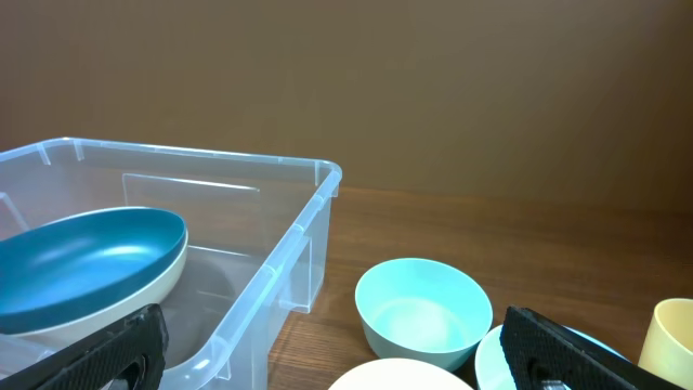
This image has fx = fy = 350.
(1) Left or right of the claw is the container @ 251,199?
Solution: Left.
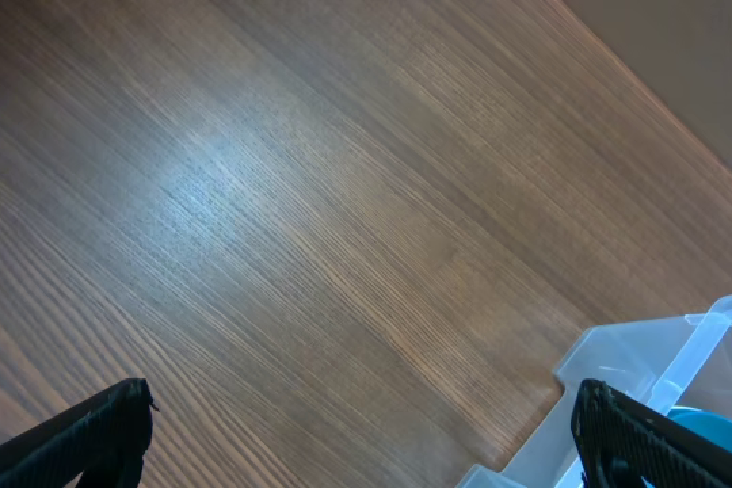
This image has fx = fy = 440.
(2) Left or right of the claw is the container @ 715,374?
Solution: Right.
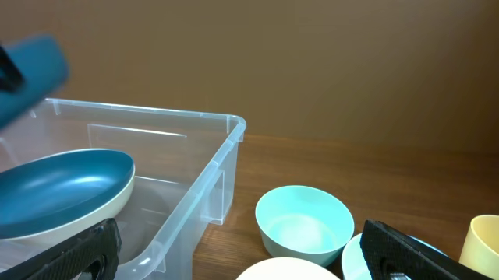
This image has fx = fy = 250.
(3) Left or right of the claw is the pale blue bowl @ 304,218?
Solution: Right.
